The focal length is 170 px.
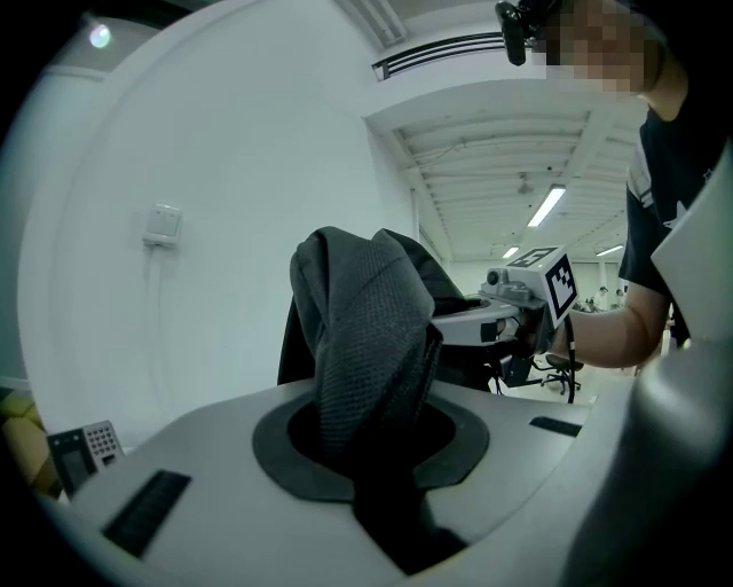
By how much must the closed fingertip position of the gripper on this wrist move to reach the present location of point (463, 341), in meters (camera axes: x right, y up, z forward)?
(0.081, 0.007, 0.038)

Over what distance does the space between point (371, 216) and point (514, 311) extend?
1.097 m

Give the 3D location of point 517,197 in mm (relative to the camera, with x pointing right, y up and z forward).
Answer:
(2281, 1446, 1973)

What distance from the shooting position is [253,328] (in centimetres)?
46.3

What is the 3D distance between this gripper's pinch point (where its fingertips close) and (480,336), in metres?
0.103

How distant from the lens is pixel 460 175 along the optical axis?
183.9cm

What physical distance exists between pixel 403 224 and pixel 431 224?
1638 mm

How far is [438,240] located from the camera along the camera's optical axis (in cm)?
380.4

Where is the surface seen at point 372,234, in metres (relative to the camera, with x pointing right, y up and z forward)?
(0.027, 0.378, 1.106)

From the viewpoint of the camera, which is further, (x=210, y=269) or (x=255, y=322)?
(x=255, y=322)

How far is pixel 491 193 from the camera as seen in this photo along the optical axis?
204.4cm

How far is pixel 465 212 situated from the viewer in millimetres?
2743

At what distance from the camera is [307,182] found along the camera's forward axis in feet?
2.059

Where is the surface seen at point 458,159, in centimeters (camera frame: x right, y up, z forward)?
(103.1, 151.2, 156.5)

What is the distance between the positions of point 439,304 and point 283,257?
21.90 inches

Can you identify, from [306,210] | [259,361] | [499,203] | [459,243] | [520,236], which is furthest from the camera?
[459,243]

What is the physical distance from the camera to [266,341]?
0.496 metres

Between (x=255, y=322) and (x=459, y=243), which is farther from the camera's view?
(x=459, y=243)

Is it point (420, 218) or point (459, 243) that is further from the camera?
point (459, 243)

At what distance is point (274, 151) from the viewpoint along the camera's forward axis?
1.573 feet

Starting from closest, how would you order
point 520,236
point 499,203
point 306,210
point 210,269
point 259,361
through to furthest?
point 210,269 < point 259,361 < point 306,210 < point 499,203 < point 520,236

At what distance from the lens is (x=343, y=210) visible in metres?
0.835

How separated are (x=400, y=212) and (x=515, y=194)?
6.656 ft

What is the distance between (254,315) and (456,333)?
536 mm

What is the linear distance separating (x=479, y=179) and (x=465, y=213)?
101.8 cm

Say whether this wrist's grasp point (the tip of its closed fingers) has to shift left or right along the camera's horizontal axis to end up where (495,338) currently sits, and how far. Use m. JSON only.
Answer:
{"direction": "right", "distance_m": 0.114}

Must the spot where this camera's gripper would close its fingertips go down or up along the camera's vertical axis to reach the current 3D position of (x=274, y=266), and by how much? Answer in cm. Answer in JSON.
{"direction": "up", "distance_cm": 13.7}
